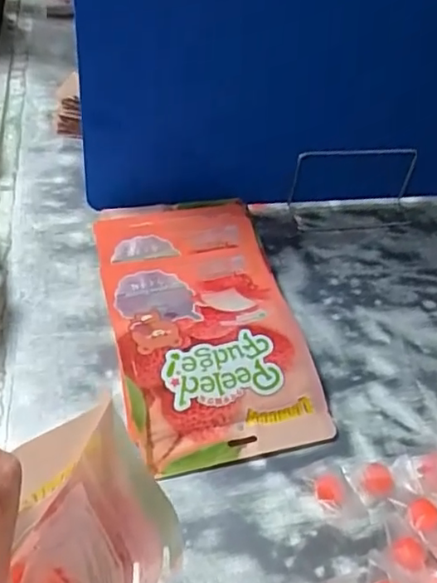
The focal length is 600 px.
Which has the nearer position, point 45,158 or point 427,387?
point 427,387

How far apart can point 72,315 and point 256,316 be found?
0.170 m

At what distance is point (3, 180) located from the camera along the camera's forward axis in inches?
27.88

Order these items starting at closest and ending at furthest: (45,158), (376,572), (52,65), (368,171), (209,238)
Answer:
(376,572) < (209,238) < (368,171) < (45,158) < (52,65)

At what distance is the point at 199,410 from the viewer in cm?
46.5

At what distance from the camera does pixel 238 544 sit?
40.3cm

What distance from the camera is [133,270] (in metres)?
0.568

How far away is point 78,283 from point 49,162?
233 mm

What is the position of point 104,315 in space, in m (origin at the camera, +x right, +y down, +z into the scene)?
(-0.107, 0.023, 0.560)

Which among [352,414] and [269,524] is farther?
[352,414]

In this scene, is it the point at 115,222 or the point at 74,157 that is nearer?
the point at 115,222

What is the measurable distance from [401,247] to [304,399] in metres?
0.279

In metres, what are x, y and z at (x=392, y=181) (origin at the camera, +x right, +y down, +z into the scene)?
(0.208, -0.132, 0.712)

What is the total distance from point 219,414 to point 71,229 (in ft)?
0.966

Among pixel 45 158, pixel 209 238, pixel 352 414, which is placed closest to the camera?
pixel 352 414

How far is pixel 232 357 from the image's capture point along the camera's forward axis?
1.621ft

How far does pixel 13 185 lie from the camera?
2.300 ft

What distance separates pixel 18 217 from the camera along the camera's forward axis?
0.645 metres

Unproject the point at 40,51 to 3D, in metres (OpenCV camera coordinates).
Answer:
(-0.300, -0.403, 1.014)

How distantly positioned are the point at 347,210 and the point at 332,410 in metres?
0.304

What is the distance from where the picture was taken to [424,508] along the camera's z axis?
0.427m

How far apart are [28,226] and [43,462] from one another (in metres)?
0.467

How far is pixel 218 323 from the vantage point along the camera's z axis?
1.691 feet
